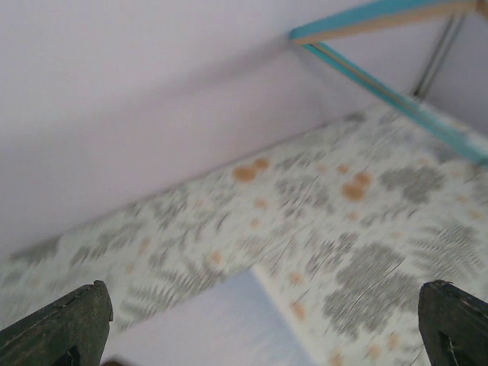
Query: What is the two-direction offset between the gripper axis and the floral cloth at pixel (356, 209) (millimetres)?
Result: 150 to the right; 184 down
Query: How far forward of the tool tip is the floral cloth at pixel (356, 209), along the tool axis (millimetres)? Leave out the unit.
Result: 379
